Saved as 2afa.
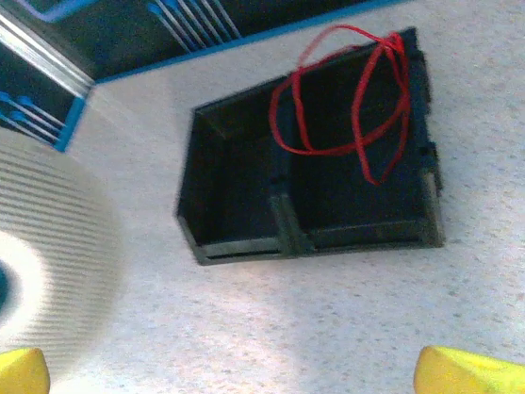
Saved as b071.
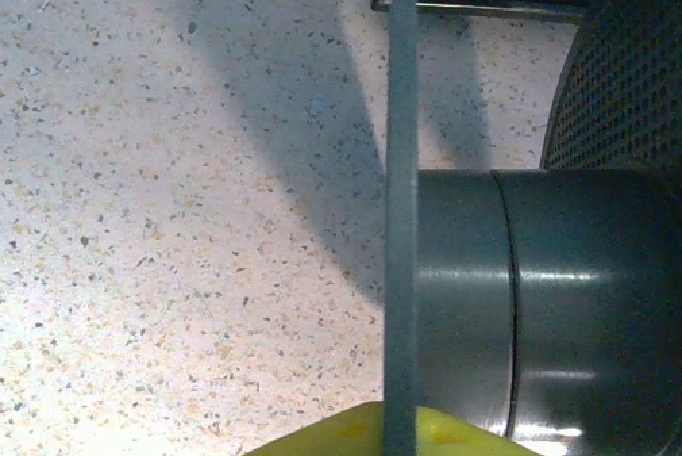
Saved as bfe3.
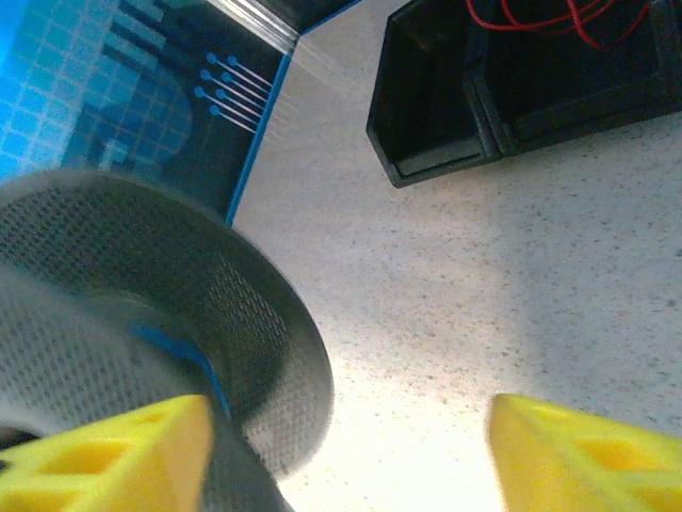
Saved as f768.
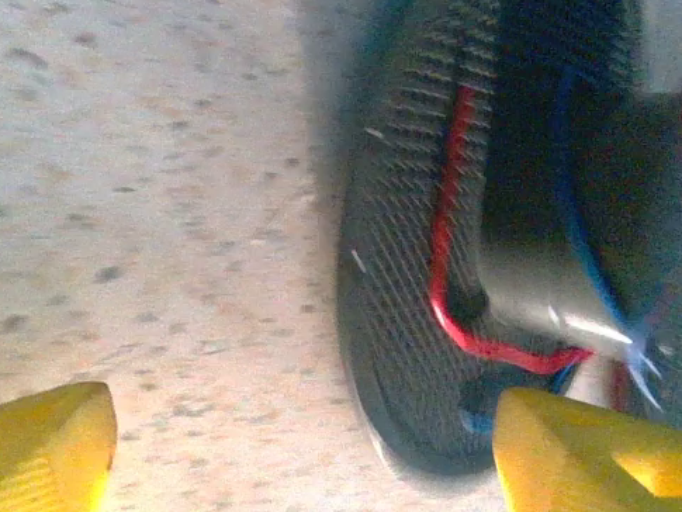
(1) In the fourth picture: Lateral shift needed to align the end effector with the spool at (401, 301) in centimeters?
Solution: 2.7 centimeters to the right to line up with the spool at (401, 301).
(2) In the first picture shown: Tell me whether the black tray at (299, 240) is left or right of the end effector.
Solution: Right, no doubt.
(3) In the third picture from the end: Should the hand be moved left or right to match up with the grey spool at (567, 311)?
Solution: Right!
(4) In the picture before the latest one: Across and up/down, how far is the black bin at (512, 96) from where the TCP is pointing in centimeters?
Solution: Move 13.5 centimeters to the right and 4.3 centimeters up.
